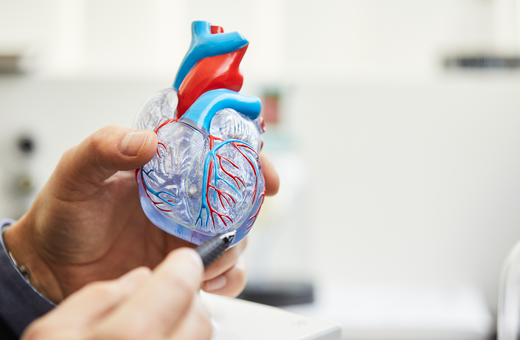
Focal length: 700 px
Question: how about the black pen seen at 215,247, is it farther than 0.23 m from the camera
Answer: yes

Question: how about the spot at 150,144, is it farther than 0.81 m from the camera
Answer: no

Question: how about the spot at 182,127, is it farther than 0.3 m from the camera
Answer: yes

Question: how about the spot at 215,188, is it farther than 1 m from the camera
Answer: no

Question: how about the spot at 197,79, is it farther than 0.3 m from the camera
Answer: yes

